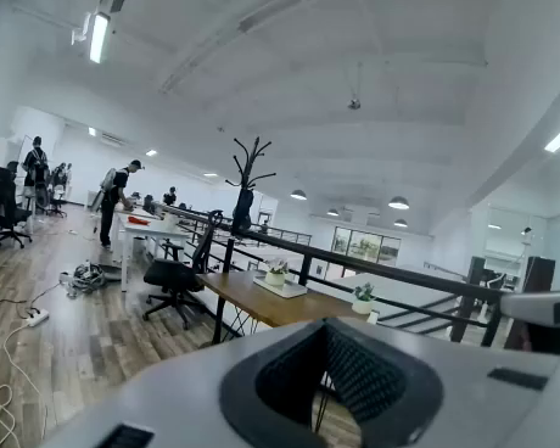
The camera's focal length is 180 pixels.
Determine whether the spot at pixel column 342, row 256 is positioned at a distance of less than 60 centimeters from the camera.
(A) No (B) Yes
(A)
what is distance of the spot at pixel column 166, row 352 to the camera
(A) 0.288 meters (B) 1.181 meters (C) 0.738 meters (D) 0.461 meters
(B)
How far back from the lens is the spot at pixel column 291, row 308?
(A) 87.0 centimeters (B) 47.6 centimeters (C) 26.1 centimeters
(A)
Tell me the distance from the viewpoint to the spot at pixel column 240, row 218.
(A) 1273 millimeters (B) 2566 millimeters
(A)
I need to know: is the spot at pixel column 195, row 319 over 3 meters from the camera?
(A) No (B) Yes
(A)
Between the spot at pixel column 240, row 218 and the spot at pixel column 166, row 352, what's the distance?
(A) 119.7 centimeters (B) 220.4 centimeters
(A)
